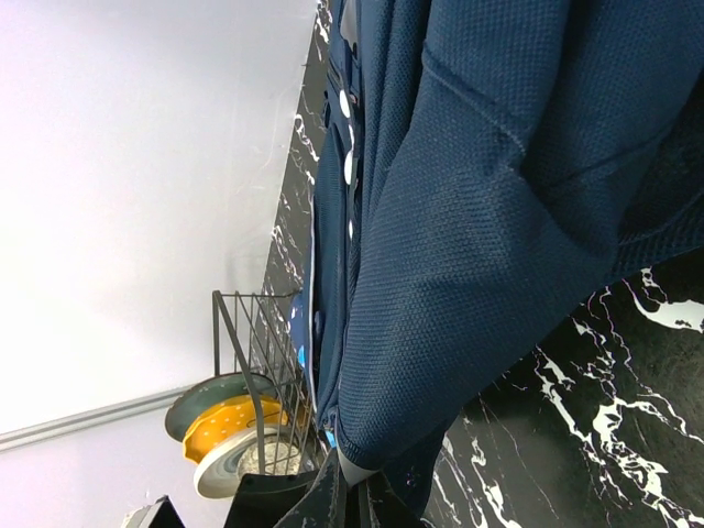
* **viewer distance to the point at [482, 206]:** 8 cm
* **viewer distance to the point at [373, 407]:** 9 cm
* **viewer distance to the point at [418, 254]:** 9 cm
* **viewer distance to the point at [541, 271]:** 9 cm
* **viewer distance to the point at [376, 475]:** 9 cm
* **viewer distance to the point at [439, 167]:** 9 cm
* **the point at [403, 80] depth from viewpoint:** 10 cm
